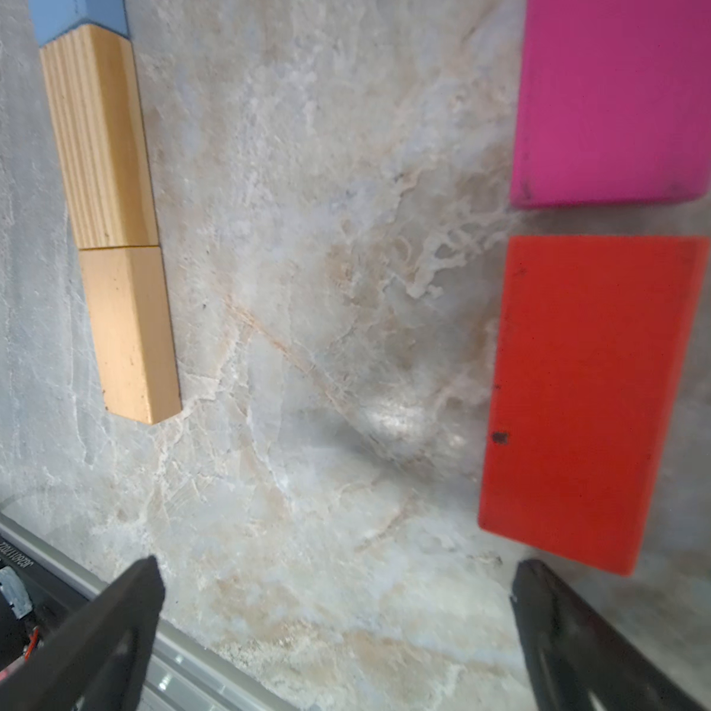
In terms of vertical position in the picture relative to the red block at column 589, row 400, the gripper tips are further down.
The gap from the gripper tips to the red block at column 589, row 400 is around 7 centimeters.
